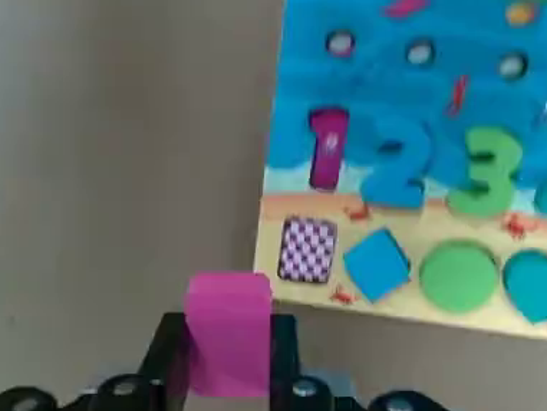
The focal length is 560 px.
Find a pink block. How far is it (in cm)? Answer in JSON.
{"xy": [227, 305], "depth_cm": 14.5}
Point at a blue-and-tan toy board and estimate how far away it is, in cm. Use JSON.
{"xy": [493, 151], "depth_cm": 22.8}
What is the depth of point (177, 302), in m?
0.277
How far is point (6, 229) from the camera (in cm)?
27.3
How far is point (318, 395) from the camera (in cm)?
10.5
